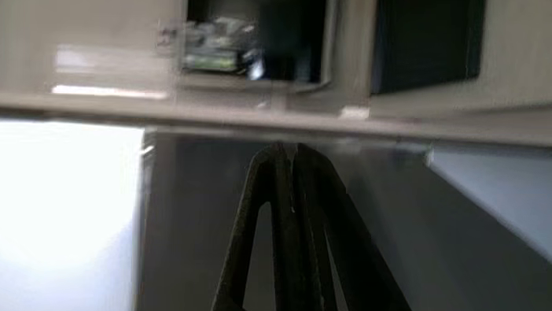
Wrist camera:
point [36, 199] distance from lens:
62.8 centimetres
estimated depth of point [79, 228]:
64.2 centimetres
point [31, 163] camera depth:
62.6 centimetres
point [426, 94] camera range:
61.3 centimetres
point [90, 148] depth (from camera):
64.2 centimetres
